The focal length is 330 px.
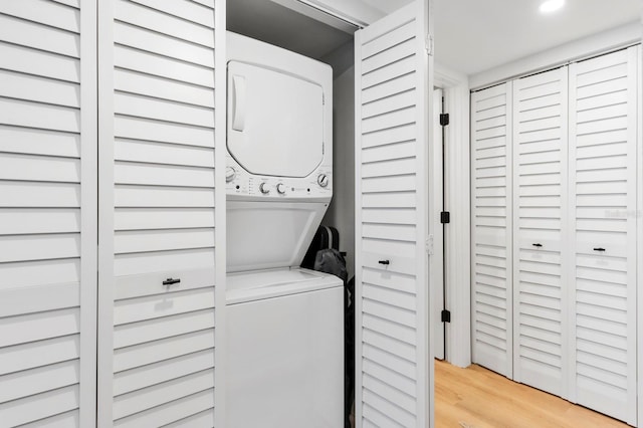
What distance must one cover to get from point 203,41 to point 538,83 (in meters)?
2.44

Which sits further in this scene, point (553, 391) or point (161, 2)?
point (553, 391)

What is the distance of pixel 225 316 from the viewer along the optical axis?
1.34m

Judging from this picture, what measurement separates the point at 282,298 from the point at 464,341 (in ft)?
6.68

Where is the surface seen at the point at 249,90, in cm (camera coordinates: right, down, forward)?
(-34, -58, 159)

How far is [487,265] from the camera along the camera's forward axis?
9.18ft

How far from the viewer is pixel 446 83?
2785 mm

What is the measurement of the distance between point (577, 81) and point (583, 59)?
15 cm

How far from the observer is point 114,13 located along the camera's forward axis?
107 centimetres

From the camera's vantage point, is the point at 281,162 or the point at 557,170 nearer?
the point at 281,162

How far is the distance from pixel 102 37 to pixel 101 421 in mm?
1203

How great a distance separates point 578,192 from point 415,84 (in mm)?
1608

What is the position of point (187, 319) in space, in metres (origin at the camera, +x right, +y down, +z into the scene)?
(-0.49, 0.38, 1.21)

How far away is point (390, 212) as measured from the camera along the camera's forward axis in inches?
64.4

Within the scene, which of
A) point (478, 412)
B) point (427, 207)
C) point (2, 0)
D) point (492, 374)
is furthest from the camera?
point (492, 374)

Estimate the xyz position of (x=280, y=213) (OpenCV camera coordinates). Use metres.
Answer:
(-0.22, 0.00, 1.80)

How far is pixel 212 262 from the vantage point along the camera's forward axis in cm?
127

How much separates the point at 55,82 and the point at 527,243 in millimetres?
2910

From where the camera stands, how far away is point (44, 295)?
97cm

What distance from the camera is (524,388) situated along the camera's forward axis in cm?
254

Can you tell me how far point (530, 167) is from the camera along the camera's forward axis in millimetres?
2545

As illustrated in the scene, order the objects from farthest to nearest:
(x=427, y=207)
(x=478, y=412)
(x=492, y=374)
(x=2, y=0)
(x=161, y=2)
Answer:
(x=492, y=374)
(x=478, y=412)
(x=427, y=207)
(x=161, y=2)
(x=2, y=0)

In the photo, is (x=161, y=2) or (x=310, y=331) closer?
(x=161, y=2)
